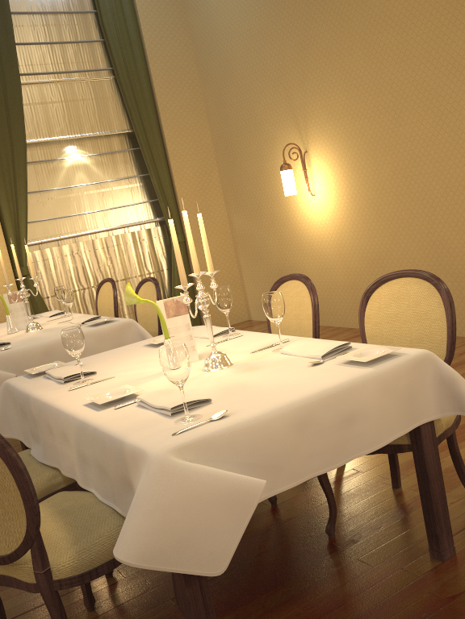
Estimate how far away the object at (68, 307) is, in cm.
497.4
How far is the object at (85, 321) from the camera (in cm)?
484.8
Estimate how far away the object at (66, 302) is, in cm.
540.8
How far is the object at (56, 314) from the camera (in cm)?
565.2
